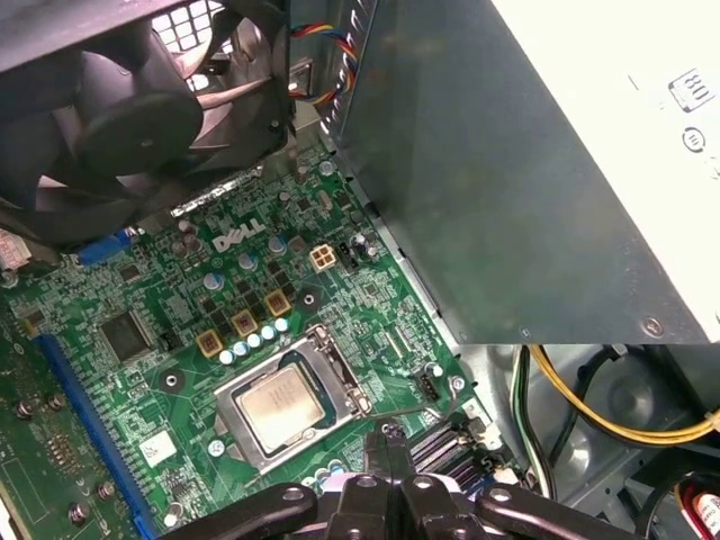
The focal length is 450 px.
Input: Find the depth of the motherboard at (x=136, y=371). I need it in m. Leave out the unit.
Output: 0.208
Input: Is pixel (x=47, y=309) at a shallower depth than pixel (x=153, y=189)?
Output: no
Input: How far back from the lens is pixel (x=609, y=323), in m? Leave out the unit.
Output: 0.126
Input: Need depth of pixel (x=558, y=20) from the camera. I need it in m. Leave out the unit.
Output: 0.105
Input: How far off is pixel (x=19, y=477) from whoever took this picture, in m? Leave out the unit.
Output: 0.139
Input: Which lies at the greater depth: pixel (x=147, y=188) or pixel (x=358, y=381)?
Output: pixel (x=358, y=381)
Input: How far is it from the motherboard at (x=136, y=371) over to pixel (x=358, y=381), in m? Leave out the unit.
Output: 0.106
